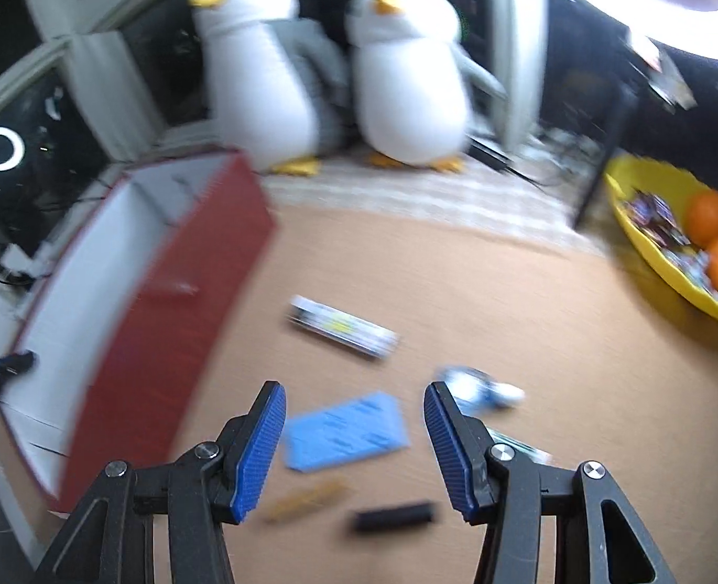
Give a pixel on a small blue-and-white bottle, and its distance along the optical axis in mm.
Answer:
[481, 393], 195 mm

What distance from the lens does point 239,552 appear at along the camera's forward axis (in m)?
0.162

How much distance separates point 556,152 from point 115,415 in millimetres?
514

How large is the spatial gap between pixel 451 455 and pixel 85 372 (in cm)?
39.2

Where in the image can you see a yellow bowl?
(663, 266)

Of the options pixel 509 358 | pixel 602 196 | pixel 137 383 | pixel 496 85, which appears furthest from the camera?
pixel 602 196

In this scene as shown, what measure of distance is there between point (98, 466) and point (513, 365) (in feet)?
0.960

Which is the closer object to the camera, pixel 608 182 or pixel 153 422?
pixel 153 422

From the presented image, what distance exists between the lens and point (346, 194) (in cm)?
34.3

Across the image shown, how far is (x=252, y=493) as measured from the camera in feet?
0.227

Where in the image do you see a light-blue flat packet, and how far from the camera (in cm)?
(347,432), 20.0 cm

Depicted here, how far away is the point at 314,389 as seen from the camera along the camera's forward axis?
0.227 meters

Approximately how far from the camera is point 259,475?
77mm

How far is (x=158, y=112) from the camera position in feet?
1.712

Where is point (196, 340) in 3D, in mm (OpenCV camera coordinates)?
(-126, 37, 227)

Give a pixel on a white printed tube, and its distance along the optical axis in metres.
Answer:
(344, 326), 0.240 metres

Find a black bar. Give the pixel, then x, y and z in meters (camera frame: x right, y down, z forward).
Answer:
[393, 515], at (0.021, 0.132, 0.158)

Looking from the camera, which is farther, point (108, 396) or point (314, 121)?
point (314, 121)

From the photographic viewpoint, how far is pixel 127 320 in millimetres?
162

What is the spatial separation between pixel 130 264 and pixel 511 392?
42.3cm

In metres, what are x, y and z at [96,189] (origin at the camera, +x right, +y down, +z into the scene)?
(-0.568, -0.231, 0.503)

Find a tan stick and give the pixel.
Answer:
(308, 499)

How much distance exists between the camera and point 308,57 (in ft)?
0.939
